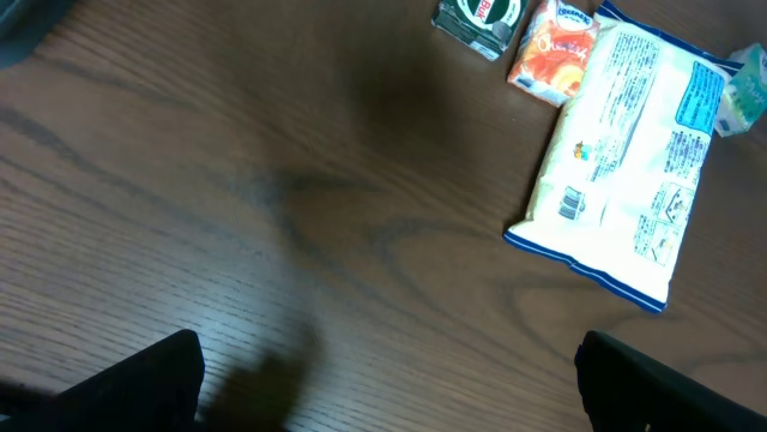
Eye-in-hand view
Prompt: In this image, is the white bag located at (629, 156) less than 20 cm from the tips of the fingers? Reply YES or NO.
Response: NO

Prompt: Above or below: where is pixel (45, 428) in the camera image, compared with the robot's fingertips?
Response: In the camera image, pixel (45, 428) is below the robot's fingertips.

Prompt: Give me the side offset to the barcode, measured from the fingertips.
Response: That's 14.3 cm right.

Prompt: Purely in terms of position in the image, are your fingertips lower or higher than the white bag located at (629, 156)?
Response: The fingertips are lower in the image.

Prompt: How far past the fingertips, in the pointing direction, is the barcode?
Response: That'd be 20.0 cm.

